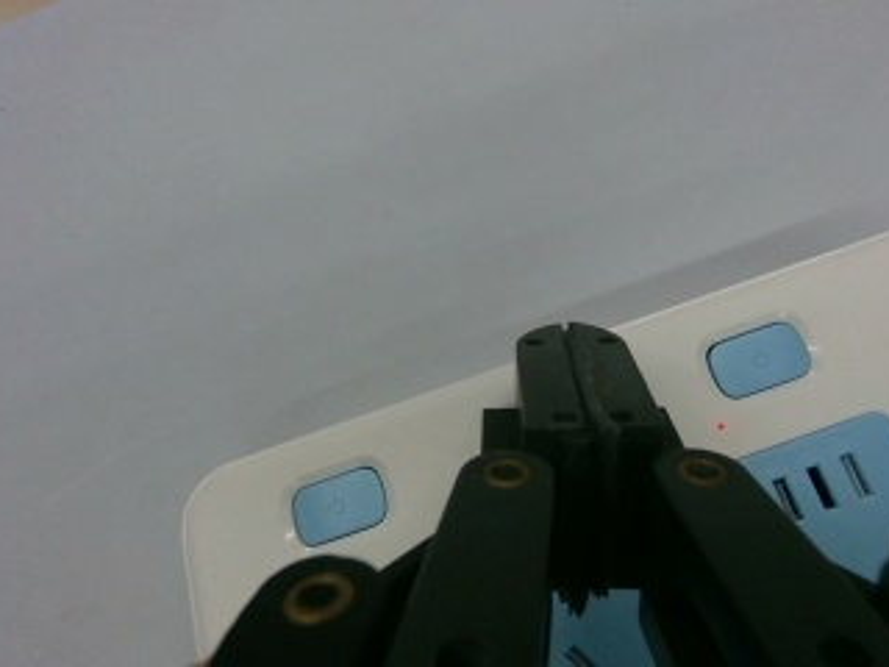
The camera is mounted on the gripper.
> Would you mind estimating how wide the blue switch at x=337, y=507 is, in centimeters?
1.1 cm.
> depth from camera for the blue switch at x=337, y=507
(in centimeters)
11.4 cm.
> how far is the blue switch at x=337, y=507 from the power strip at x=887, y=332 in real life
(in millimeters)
108 mm.
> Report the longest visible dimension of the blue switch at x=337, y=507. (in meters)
0.017 m.
